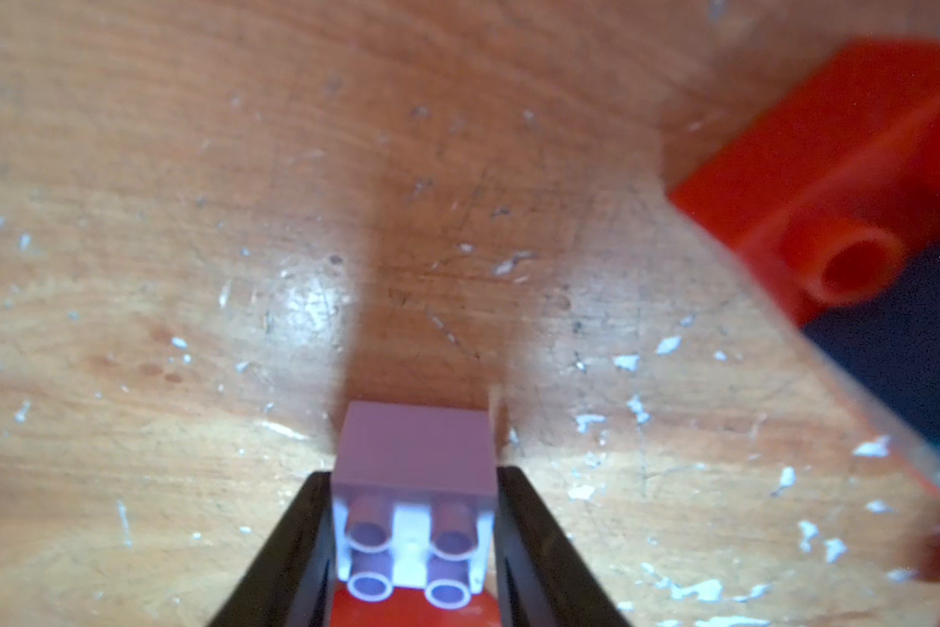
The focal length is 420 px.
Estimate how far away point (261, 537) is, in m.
0.12
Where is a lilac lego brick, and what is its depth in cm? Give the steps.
Position in the image: (412, 474)
Edge pixels: (333, 498), (494, 512)
Apparent span = √((494 − 333)² + (512 − 498)²) = 162 px
Real span ≈ 3.2 cm
Depth = focal length × real span / apparent span = 420 × 3.2 / 162 = 8.3 cm
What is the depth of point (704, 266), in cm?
7.8
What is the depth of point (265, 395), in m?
0.10
